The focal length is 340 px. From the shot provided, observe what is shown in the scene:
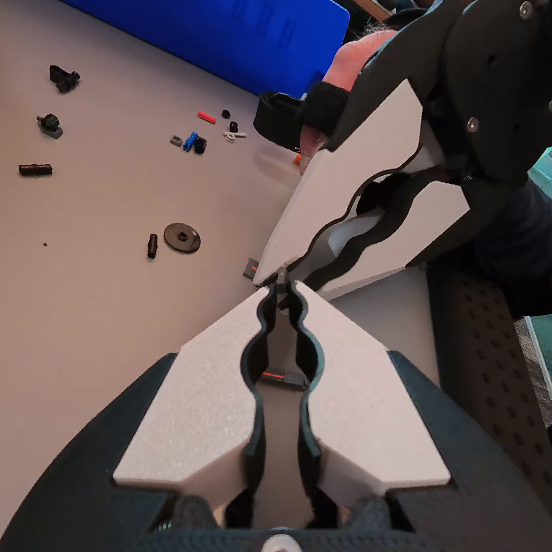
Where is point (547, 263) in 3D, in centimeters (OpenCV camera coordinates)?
(27.7, -0.8, 34.5)

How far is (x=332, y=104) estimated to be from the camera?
170mm

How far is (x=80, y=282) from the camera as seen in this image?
0.614ft

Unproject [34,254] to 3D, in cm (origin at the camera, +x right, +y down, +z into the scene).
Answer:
(-12.7, -0.9, 18.6)

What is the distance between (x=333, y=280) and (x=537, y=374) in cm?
214.5

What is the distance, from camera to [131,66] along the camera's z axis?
32.6 centimetres

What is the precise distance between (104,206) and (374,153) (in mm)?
166

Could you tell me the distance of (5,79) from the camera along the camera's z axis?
251 millimetres

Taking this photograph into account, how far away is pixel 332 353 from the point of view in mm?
91

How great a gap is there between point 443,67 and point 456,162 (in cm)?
3.9

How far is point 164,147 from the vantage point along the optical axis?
283 mm

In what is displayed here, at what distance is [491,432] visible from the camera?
0.741 feet

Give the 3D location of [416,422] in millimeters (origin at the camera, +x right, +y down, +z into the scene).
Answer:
(31, 32, 70)

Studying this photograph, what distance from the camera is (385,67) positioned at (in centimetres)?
14.3

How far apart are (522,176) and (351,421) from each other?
0.158 m

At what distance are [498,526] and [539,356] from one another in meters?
2.357

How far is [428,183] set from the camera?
15.9 centimetres
